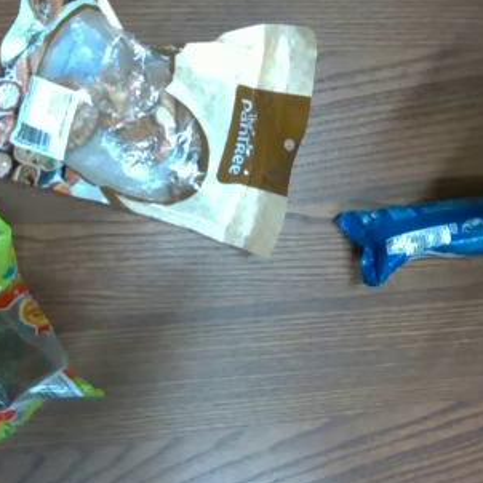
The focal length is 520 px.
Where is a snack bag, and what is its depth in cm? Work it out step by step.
Position in the image: (123, 123)
Edges: (0, 54), (298, 149)
Apparent size = √((298 − 0)² + (149 − 54)²) = 313 px
True size ≈ 21.5 cm
Depth = focal length × true size ÷ apparent size = 520 × 21.5 ÷ 313 = 35.7 cm
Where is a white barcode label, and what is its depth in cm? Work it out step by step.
Position in the image: (53, 99)
Edges: (36, 150), (59, 86)
Apparent size = √((59 − 36)² + (150 − 86)²) = 68 px
True size ≈ 4.6 cm
Depth = focal length × true size ÷ apparent size = 520 × 4.6 ÷ 68 = 35.2 cm
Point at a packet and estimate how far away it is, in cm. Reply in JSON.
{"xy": [463, 227], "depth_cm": 37.5}
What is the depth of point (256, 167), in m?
0.371
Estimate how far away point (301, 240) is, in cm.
39.7
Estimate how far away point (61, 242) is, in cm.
37.0
